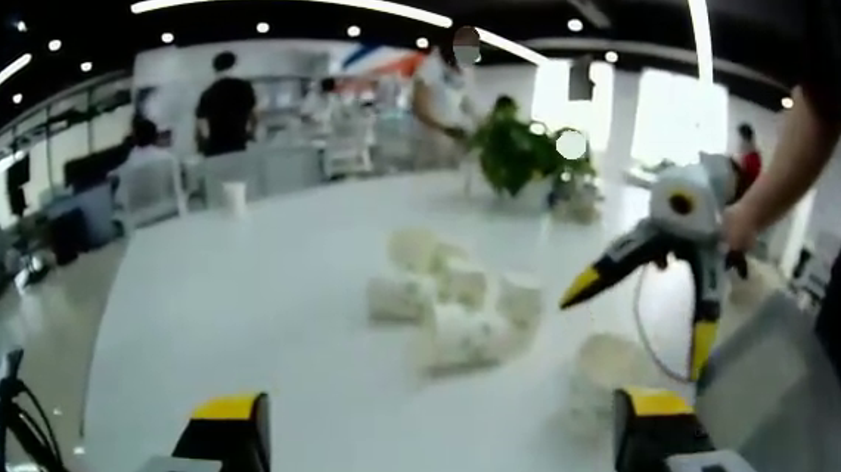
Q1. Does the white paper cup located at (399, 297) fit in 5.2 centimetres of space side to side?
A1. No.

